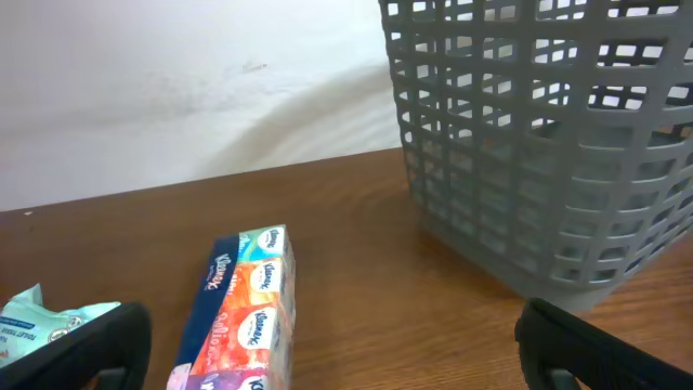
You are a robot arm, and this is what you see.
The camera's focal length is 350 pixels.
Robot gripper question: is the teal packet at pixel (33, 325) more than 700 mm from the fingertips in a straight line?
no

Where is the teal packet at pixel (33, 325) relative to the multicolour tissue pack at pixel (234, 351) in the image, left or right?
left

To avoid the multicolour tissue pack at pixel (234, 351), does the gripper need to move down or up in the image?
up

